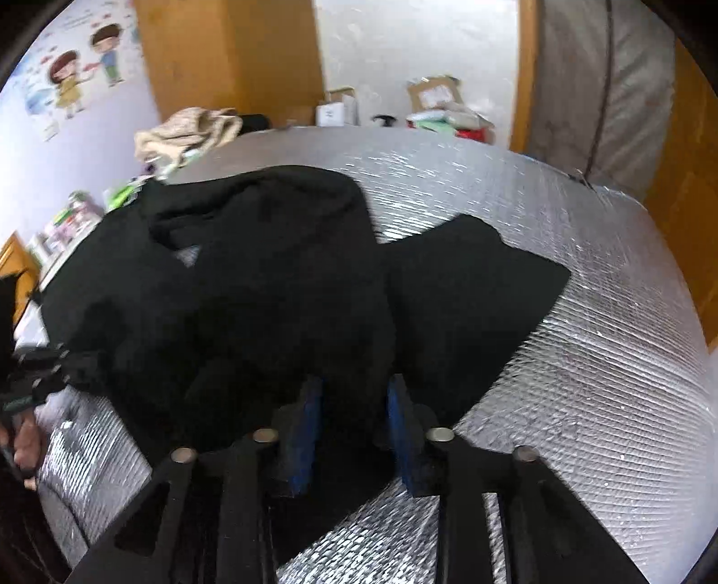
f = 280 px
Q1. How far into the scene is the spot at pixel column 251, row 282, counting from the camera in cm? Answer in JSON.
A1. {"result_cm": 18.3}

Q2. Could you check if the spot at pixel column 410, row 532 is closer to the camera than 4 centimeters? Answer in JSON.
A2. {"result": false}

Q3. What's the 3D distance the spot at pixel column 299, row 123 to the spot at pixel column 282, row 384 in cm? Answer in JSON.
A3. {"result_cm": 140.7}

Q4. distance from the spot at pixel column 283, row 506 to the spot at pixel column 248, row 387 in cm? Answer in JSON.
A4. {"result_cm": 6.8}

Q5. Does the spot at pixel column 282, row 384 lie farther from the camera than the spot at pixel column 283, row 506? Answer in JSON.
A5. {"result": true}

Q6. Looking at this photo, what's the depth of the spot at pixel column 126, row 205 in cm? Answer in JSON.
A6. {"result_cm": 34.5}

